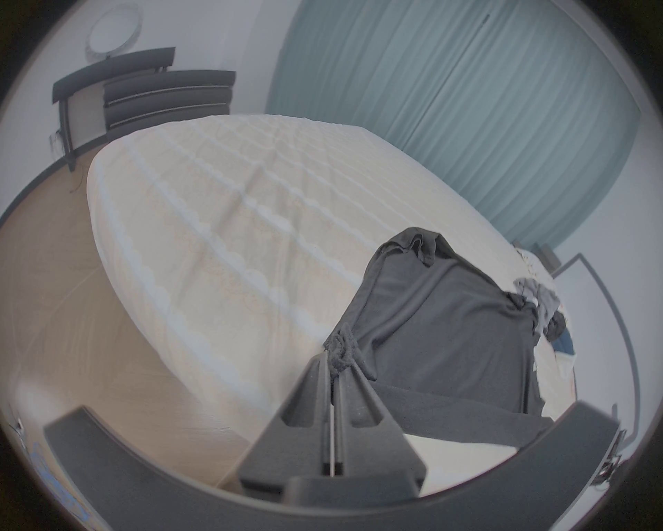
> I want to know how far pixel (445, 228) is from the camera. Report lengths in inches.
It's 17in away.
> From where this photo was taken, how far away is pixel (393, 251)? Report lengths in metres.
About 0.25m from the camera.
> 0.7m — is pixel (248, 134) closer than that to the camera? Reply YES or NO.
YES.
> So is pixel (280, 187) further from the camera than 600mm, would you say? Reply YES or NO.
NO.
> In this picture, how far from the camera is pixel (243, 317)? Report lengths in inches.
5in, roughly.
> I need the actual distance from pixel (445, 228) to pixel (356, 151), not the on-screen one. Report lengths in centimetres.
I get 38cm.
